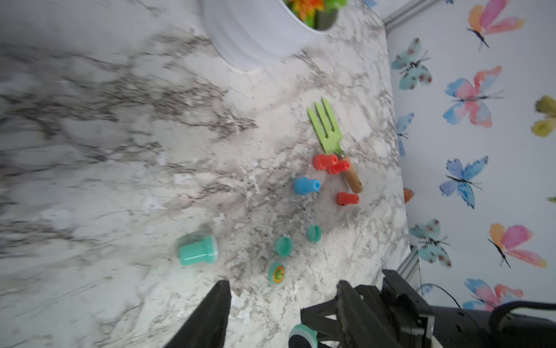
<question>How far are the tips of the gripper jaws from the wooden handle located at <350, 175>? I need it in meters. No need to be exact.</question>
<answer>~0.33 m</answer>
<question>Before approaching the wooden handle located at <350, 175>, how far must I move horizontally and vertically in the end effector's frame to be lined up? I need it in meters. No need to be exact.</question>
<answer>0.14 m to the right; 0.09 m down</answer>
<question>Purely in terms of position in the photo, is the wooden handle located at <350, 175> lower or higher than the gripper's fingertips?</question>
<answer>higher</answer>
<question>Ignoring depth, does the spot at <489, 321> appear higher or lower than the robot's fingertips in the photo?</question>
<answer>lower</answer>
